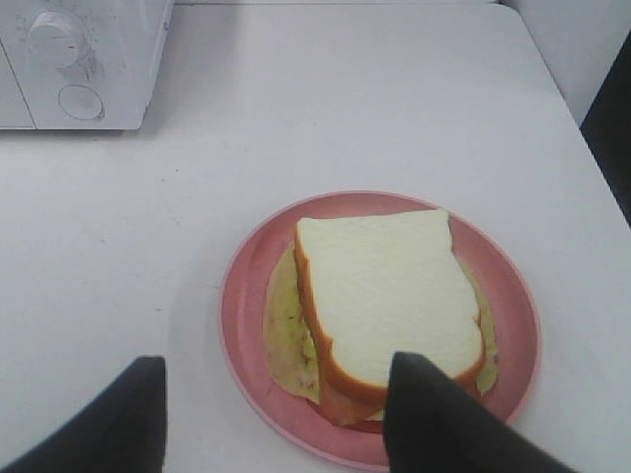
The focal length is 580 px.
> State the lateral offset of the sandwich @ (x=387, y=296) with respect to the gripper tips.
About 73 millimetres to the right.
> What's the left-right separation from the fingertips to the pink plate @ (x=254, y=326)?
Something like 9 millimetres to the left.
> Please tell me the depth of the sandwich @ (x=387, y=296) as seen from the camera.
The sandwich @ (x=387, y=296) sits about 359 millimetres away.
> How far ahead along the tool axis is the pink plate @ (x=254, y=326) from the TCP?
249 millimetres or so.
